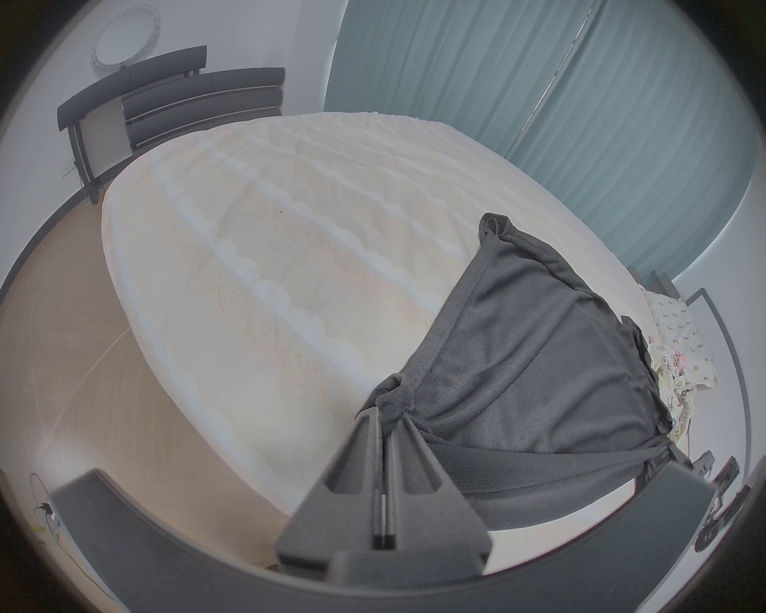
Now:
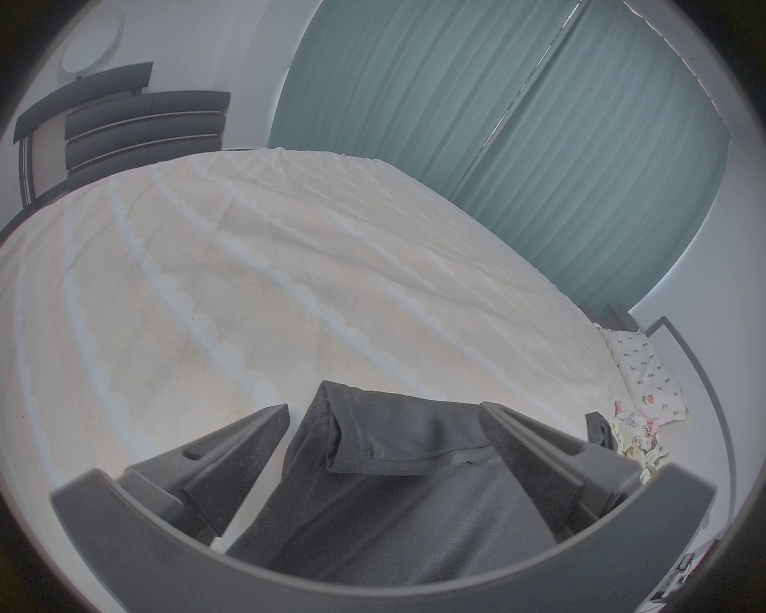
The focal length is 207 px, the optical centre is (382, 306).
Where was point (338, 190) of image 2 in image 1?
[433, 144]
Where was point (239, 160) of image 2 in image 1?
[357, 119]
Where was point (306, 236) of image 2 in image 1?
[439, 166]
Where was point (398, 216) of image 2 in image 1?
[477, 165]
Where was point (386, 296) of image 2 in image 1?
[491, 200]
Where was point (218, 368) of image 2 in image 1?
[437, 205]
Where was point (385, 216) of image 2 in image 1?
[470, 164]
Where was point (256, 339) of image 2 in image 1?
[447, 199]
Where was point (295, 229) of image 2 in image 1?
[431, 162]
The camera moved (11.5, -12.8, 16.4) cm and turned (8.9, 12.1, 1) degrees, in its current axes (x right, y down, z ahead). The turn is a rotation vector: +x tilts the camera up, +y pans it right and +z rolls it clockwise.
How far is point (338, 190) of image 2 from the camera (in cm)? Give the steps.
Same point in image 1: (433, 144)
Lens distortion: too large to triangulate
Estimated depth ≈ 38.6 cm
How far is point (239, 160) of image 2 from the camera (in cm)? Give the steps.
Same point in image 1: (357, 119)
Lens distortion: too large to triangulate
Estimated depth ≈ 30.7 cm
